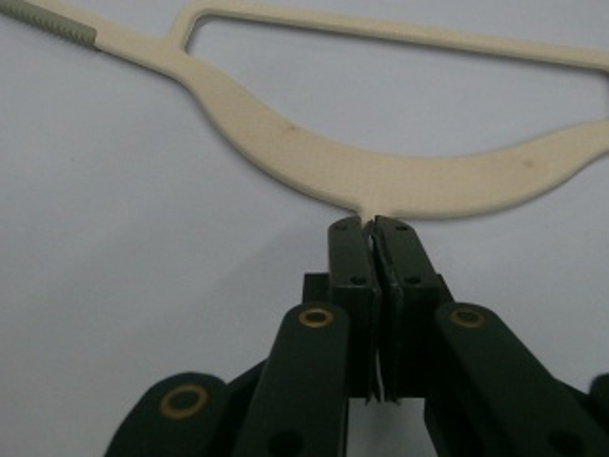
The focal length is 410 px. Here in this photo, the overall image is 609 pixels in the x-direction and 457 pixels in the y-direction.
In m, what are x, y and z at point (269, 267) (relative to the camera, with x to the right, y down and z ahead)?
(-0.009, 0.011, 0.112)

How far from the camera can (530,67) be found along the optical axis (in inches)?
5.29

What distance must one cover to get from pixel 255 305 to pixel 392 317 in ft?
0.152

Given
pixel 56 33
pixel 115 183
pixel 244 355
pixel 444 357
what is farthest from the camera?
pixel 56 33

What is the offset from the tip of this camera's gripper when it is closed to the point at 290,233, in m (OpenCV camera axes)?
(-0.019, -0.006, 0.003)

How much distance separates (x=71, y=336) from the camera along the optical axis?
108 mm

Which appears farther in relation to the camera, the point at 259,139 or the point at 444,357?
the point at 259,139

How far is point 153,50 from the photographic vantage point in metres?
0.140

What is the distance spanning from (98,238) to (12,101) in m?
0.060

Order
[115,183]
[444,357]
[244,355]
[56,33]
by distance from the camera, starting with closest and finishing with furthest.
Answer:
[444,357]
[244,355]
[115,183]
[56,33]

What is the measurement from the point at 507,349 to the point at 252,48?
12.4cm

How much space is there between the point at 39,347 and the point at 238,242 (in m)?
0.056

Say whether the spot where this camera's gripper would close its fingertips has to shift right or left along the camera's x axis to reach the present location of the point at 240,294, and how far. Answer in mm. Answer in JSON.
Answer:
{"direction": "left", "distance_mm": 32}

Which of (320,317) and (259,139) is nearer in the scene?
(320,317)

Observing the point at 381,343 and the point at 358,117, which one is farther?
the point at 358,117

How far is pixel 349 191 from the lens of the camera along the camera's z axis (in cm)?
10.5

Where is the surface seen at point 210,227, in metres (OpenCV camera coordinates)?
(-0.026, 0.000, 0.118)

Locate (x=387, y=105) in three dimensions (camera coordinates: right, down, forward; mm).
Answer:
(27, -39, 131)

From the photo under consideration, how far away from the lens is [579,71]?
0.133 m

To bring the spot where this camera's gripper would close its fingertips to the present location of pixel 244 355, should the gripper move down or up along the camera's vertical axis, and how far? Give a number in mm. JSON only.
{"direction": "down", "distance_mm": 24}

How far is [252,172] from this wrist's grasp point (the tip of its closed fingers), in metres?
0.040

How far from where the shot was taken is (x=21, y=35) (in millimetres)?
148

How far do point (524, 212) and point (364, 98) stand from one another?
60 mm

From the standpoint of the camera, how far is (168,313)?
109mm

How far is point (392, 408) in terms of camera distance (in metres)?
0.090

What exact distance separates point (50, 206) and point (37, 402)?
0.174 feet

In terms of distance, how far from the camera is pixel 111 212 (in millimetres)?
121
